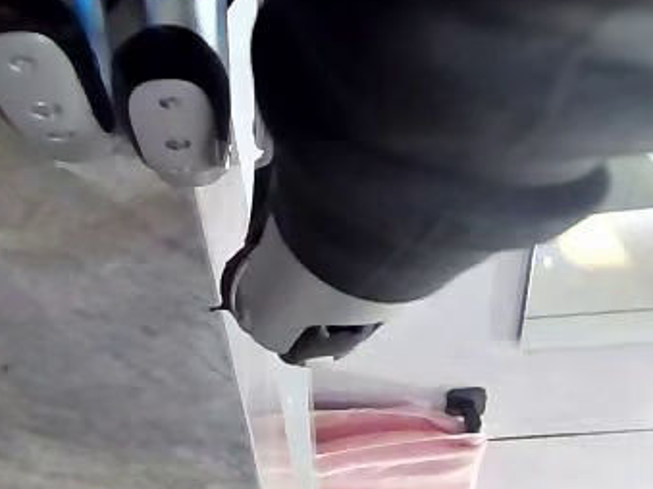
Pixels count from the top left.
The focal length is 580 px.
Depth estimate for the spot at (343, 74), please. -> 0.067 m
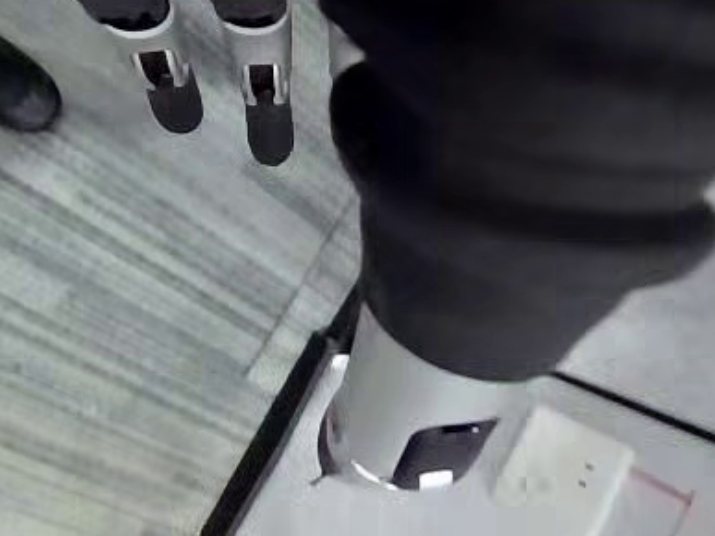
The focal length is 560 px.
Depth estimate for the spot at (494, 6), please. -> 0.057 m
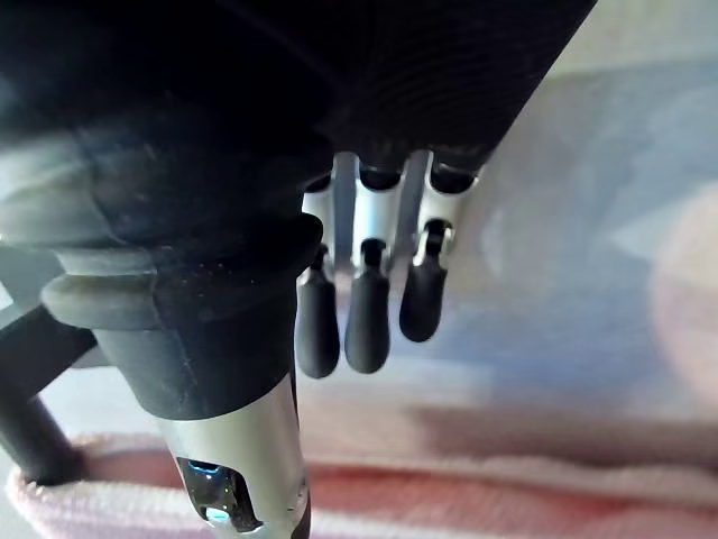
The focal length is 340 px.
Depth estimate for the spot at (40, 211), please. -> 0.048 m
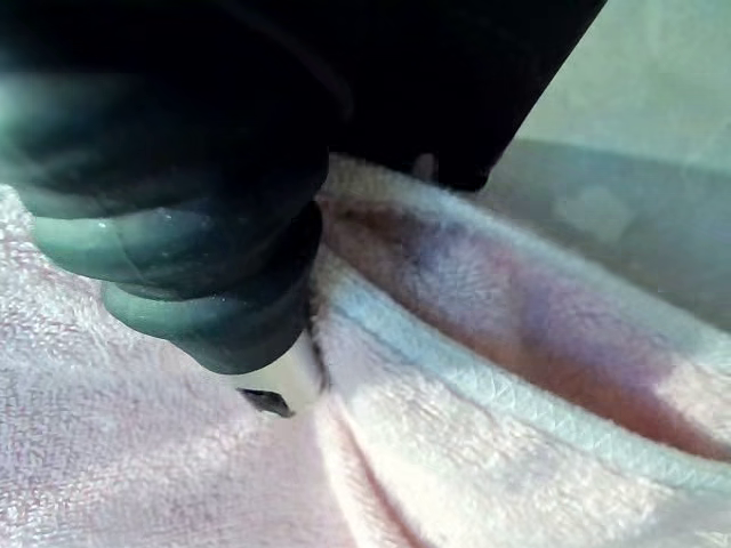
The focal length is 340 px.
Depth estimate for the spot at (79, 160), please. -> 0.042 m
